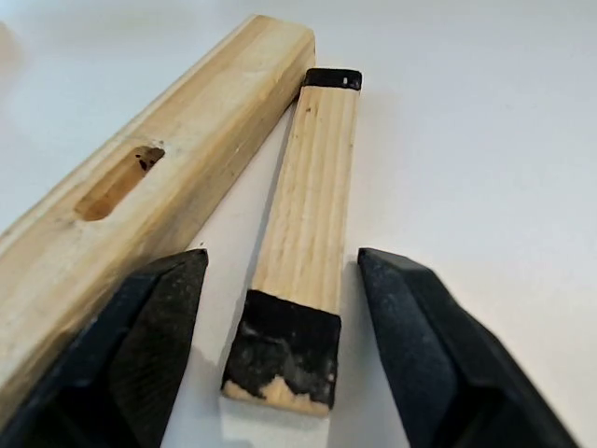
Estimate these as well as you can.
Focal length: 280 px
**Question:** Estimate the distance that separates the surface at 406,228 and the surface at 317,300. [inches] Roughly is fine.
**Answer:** 2 in

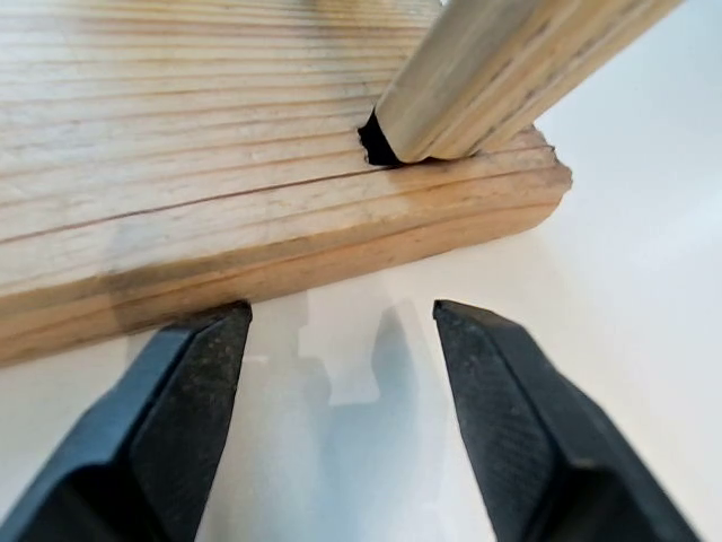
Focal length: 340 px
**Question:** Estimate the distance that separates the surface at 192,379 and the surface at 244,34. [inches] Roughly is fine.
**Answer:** 4 in

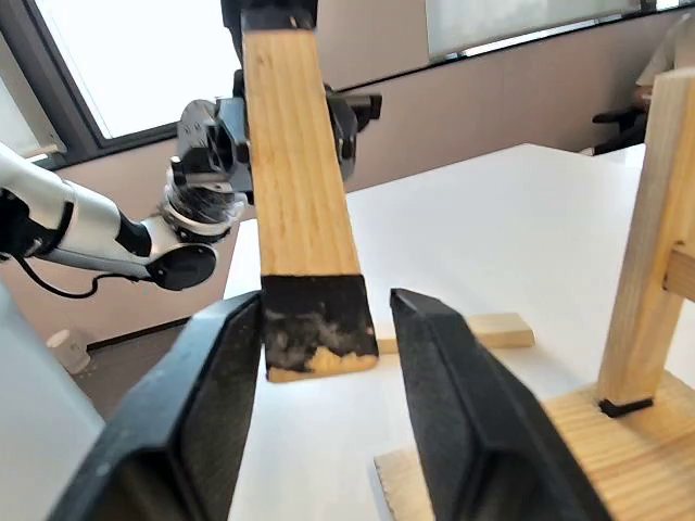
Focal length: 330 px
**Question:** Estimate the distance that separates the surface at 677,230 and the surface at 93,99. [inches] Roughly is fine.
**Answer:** 61 in

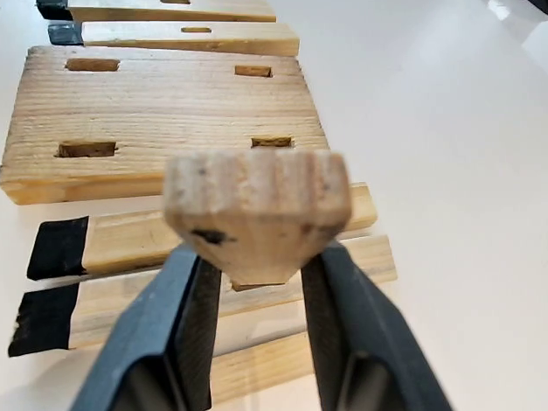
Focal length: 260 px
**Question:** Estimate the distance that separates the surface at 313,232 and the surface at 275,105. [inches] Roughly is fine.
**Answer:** 7 in

